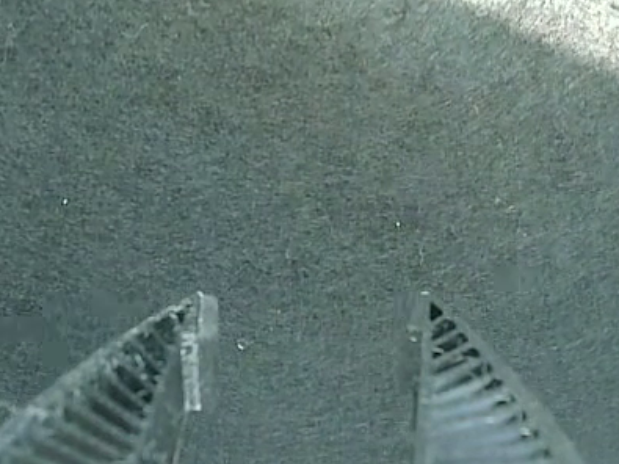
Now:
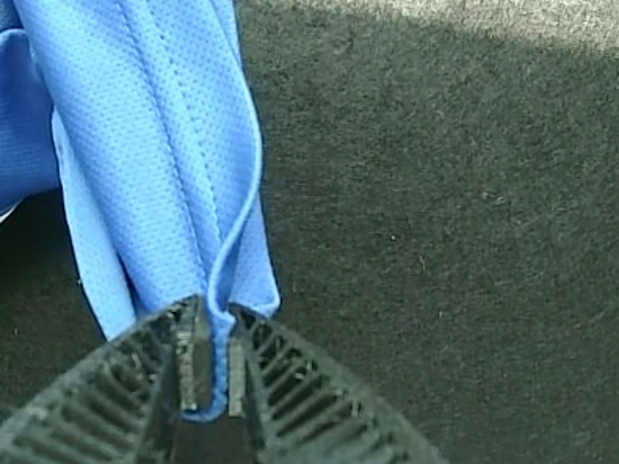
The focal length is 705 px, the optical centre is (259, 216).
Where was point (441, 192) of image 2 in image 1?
[456, 188]
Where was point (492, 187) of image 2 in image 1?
[507, 194]
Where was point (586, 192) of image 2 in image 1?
[595, 218]
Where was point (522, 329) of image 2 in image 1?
[501, 341]
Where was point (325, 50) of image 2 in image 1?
[375, 17]
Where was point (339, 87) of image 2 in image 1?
[380, 57]
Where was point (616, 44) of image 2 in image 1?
out of view
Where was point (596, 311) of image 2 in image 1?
[575, 337]
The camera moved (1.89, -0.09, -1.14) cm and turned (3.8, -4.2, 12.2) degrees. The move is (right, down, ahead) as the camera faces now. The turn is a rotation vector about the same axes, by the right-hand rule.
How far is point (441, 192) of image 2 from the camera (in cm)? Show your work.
Match in image 1: (456, 188)
Lens distortion: small
With the camera's turn undone = (456, 188) rotated by (-3.8, 4.2, -12.2) degrees = (506, 187)
Parallax in x = 506 − 441 = 65 px
Pixels from centre = 506 − 259 = 247 px
Depth = (focal length × move right − pixels from centre × move ahead) ÷ parallax = (705 × 1.89 − 247 × (-1.14)) ÷ 65 = (1332.45 − (-281.58)) ÷ 65 = 1614.03 ÷ 65 = 24.8 cm
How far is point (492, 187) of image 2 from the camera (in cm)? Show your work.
Match in image 1: (507, 194)
Lens distortion: small
With the camera's turn undone = (507, 194) rotated by (-3.8, 4.2, -12.2) degrees = (560, 182)
Parallax in x = 560 − 492 = 68 px
Pixels from centre = 560 − 259 = 301 px
Depth = (focal length × move right − pixels from centre × move ahead) ÷ parallax = (705 × 1.89 − 301 × (-1.14)) ÷ 68 = (1332.45 − (-343.14)) ÷ 68 = 1675.59 ÷ 68 = 24.6 cm
